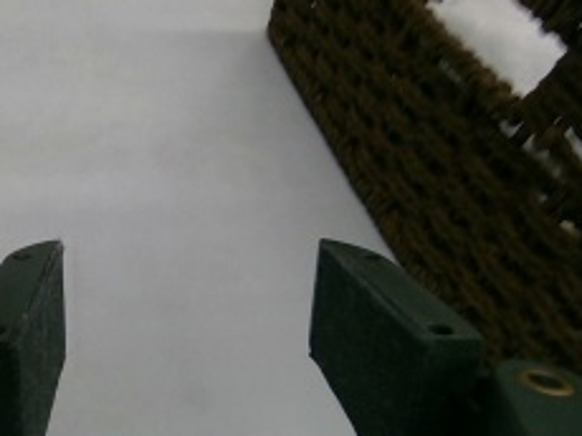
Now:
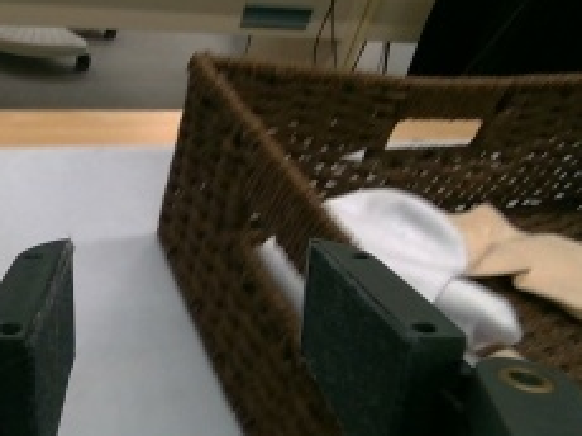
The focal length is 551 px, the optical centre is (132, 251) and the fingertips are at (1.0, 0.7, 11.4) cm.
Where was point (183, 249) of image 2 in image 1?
[306, 34]
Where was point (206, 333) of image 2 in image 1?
[330, 123]
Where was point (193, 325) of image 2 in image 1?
[311, 119]
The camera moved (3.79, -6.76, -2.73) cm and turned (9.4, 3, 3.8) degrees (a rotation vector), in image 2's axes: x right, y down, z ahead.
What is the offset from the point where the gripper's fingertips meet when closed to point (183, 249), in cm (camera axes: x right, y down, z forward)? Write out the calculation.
Same point in image 1: (306, 34)
Lens distortion: small
With the camera's turn undone = (306, 34) rotated by (-9.4, -3, -3.8) degrees = (256, 126)
Disparity in y = 126 − 249 = -123 px
Pixels from centre = 126 − 251 = -125 px
Depth = (focal length × move down − pixels from centre × move ahead) / disparity = (551 × (-6.76) − (-125) × (-2.73)) / (-123) = (-3724.76 − 341.25) / (-123) = -4066.01 / (-123) = 33.1 cm
Right of the camera = (x − centre x) × depth / focal length = (183 − 132) × 33.1 / 551 = 3.1 cm
Down from the camera = (y − centre y) × depth / focal length = (249 − 251) × 33.1 / 551 = -0.1 cm
Offset = (right, down, depth) − fingertips = (3.1, -0.1, 33.1) − (1.0, 0.7, 11.4) = (2.1, -0.8, 21.7) cm
Would the fingertips close on that exact spot? no
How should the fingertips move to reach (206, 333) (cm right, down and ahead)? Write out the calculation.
Same point in image 1: (330, 123)
Lens distortion: small
With the camera's turn undone = (330, 123) rotated by (-9.4, -3, -3.8) degrees = (288, 206)
Disparity in y = 206 − 333 = -127 px
Pixels from centre = 206 − 251 = -45 px
Depth = (focal length × move down − pixels from centre × move ahead) / disparity = (551 × (-6.76) − (-45) × (-2.73)) / (-127) = (-3724.76 − 122.85) / (-127) = -3847.61 / (-127) = 30.3 cm
Right of the camera = (x − centre x) × depth / focal length = (206 − 132) × 30.3 / 551 = 4.1 cm
Down from the camera = (y − centre y) × depth / focal length = (333 − 251) × 30.3 / 551 = 4.5 cm
Offset = (right, down, depth) − fingertips = (4.1, 4.5, 30.3) − (1.0, 0.7, 11.4) = (3.1, 3.8, 18.9) cm
Would the fingertips close on that exact spot? no
